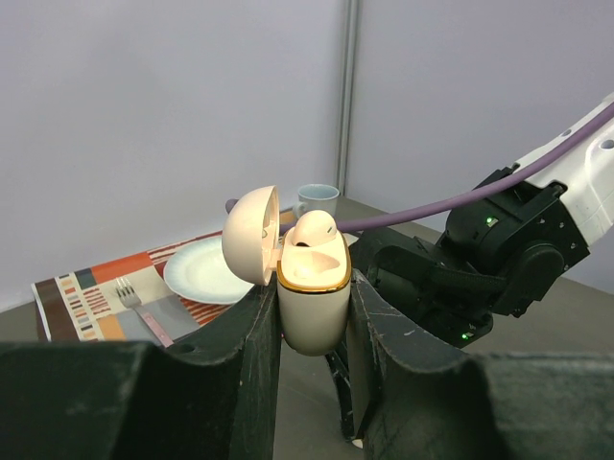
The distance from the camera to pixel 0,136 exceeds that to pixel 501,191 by 258 millimetres.
